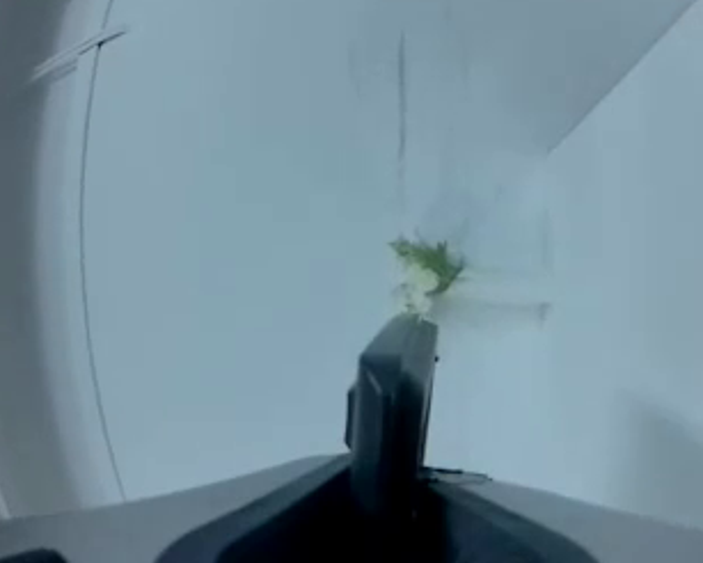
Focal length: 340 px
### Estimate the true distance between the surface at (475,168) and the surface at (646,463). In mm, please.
Around 622 mm.

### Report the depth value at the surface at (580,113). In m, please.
Roughly 0.614 m.

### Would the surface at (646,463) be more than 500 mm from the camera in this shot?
No

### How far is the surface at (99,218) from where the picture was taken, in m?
About 1.055 m from the camera.

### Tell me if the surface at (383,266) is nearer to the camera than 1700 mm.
Yes

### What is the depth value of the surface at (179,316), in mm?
Its depth is about 973 mm.

